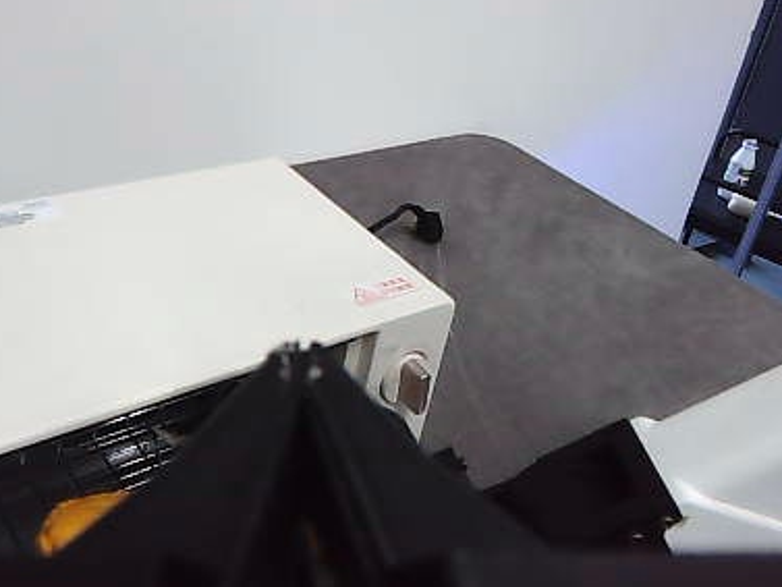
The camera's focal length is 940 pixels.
Aligning the TCP with the oven seen at (79, 289) requires a shift to the left.
Counting only the direction the gripper points, the oven seen at (79, 289) is ahead of the jaw tips by 14.3 inches.
